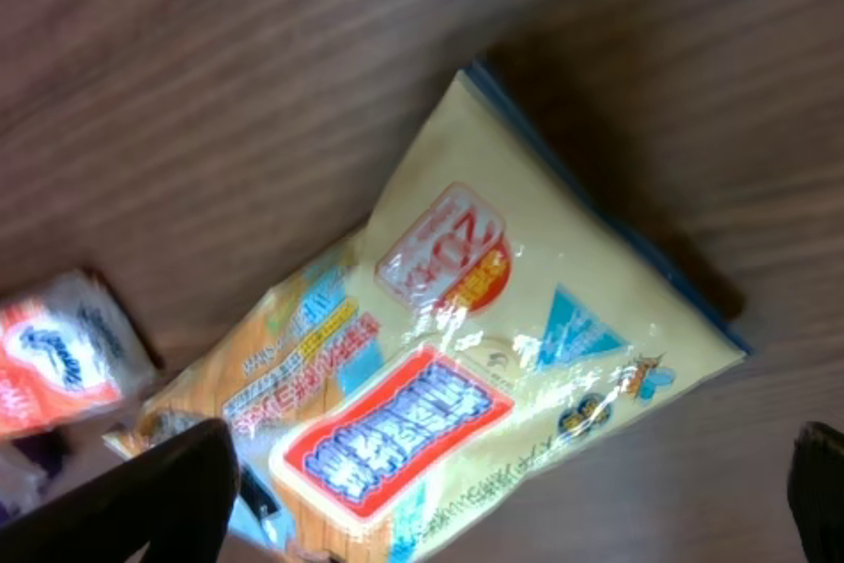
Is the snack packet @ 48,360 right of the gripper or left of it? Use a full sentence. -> To line up with the snack packet @ 48,360, the gripper must shift left.
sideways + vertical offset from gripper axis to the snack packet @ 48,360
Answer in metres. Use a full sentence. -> The alignment correction needed for the snack packet @ 48,360 in the end effector's frame is 0.170 metres to the left and 0.055 metres down.
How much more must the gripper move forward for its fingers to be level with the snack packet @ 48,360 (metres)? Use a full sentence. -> For the fingertips to be even with the snack packet @ 48,360, the arm must advance 0.098 metres.
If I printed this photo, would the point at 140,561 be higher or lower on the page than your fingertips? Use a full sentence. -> The point at 140,561 is lower in the photo.
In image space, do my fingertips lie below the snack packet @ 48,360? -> Yes.
